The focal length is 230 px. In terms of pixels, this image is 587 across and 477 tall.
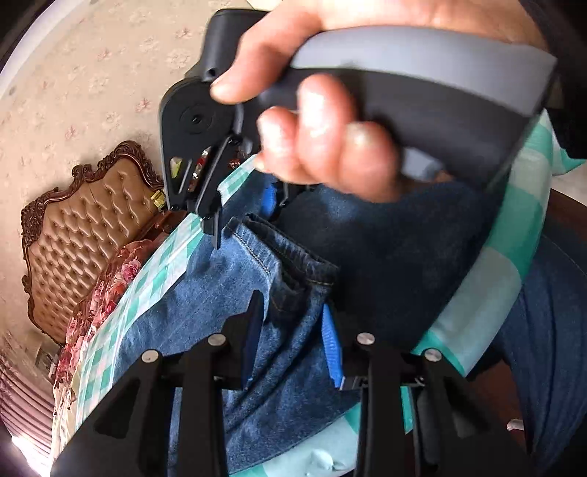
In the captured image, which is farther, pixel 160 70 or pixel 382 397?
pixel 160 70

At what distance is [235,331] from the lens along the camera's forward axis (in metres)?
0.088

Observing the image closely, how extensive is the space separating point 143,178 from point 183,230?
44.22 inches

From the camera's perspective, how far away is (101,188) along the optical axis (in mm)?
1073

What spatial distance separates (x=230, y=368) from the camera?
0.067 meters

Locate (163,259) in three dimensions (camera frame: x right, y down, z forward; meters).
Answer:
(-0.277, 0.040, 0.425)

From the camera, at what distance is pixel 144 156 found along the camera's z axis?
119.5 centimetres

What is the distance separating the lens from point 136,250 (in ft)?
3.357

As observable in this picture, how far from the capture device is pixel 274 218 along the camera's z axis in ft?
0.714

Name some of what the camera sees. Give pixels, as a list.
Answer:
- jeans [256, 286]

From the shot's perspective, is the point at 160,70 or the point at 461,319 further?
the point at 160,70

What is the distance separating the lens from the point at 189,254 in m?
0.330

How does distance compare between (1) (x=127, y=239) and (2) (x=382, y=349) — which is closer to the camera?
(2) (x=382, y=349)

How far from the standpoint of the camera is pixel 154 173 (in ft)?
4.174

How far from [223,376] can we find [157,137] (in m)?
1.629

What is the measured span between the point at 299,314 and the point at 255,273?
0.192ft

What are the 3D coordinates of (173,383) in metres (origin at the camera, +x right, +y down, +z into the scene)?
(-0.043, 0.052, 0.062)

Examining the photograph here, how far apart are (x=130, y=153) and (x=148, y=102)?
0.376m
